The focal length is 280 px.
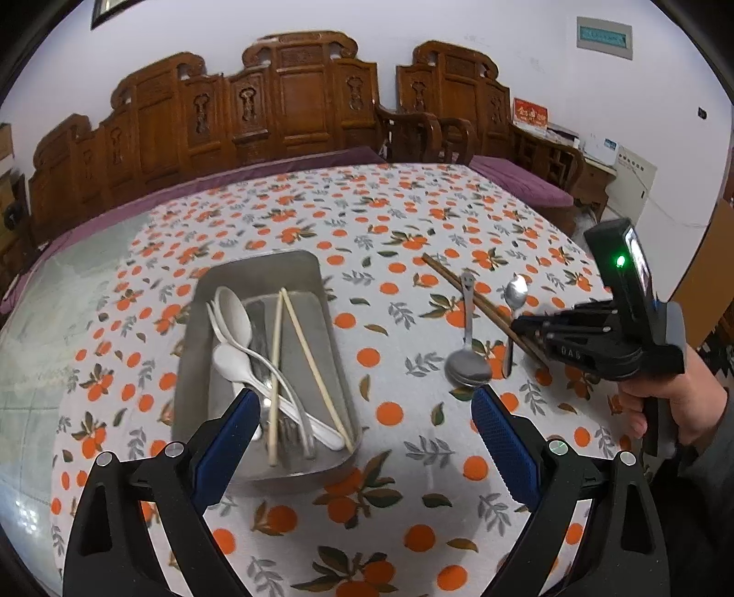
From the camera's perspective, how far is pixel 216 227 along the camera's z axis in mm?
422

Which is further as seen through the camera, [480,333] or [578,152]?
[578,152]

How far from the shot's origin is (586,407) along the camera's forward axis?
206 mm

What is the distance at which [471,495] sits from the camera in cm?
16.4

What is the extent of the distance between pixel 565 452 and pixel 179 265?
457mm

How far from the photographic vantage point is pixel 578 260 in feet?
1.285

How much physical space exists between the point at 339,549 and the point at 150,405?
207 mm

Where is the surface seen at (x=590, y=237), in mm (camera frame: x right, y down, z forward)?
(148, -49, 138)

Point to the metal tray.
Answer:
[316,276]

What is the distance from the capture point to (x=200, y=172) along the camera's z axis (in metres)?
0.997

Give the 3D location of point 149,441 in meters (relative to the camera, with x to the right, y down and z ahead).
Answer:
(-0.190, 0.113, 0.173)

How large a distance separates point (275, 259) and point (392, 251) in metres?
0.161

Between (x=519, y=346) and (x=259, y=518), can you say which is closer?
(x=259, y=518)

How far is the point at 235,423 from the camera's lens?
3.49 inches

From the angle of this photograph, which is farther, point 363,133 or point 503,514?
point 363,133

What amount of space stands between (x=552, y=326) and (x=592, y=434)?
0.117 metres

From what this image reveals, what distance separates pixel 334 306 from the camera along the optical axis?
0.964 feet

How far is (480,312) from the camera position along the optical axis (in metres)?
0.294
